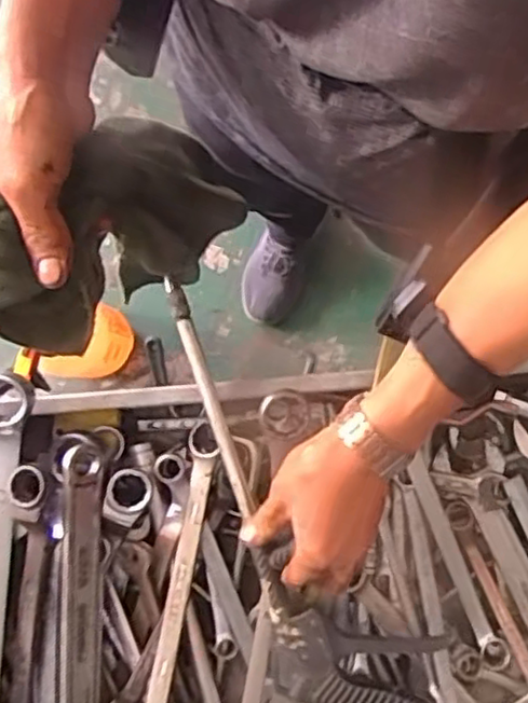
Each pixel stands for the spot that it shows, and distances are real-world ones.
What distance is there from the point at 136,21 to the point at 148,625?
42.1 cm

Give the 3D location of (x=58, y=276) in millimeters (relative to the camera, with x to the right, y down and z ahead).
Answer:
(-112, -42, 426)

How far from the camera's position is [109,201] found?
44.7 centimetres

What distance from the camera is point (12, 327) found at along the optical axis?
0.436 m

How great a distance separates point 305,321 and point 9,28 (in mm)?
901

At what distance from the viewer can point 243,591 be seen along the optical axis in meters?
0.571

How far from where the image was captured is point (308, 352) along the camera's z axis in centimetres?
125.2

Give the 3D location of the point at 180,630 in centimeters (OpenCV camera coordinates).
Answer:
(-5.9, 21.0, 55.6)

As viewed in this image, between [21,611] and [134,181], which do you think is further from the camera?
[21,611]

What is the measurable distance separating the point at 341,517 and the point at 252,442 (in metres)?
0.138

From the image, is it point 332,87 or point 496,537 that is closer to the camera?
point 332,87

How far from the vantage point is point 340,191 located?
0.477m

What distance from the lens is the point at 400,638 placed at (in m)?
0.545

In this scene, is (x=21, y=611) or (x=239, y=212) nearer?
(x=21, y=611)

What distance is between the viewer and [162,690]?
548mm

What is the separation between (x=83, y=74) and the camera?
1.424 feet

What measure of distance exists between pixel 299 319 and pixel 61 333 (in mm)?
849

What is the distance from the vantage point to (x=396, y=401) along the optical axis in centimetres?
42.0

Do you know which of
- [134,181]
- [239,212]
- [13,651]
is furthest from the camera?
[239,212]

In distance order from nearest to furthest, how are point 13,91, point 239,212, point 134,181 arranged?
point 13,91 < point 134,181 < point 239,212

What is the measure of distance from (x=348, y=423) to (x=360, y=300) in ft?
2.736

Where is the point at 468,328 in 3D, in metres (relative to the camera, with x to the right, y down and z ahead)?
(0.117, -0.013, 0.393)

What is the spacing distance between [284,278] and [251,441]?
2.354 feet
